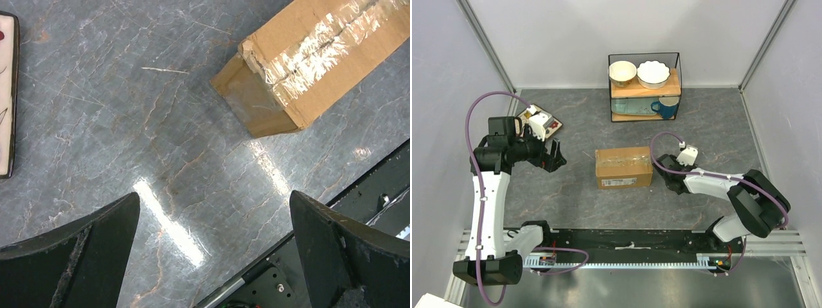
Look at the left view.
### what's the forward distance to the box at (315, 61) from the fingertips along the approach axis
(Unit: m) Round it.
0.18m

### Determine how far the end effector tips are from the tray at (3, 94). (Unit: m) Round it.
0.35m

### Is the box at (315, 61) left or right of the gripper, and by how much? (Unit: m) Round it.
Right by 0.11m

